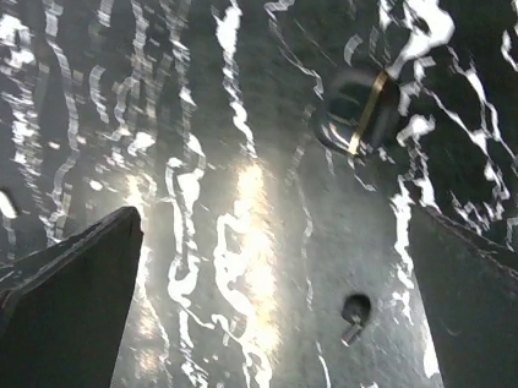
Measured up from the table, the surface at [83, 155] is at 0 inches.
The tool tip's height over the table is 6 inches.
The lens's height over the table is 12 inches.
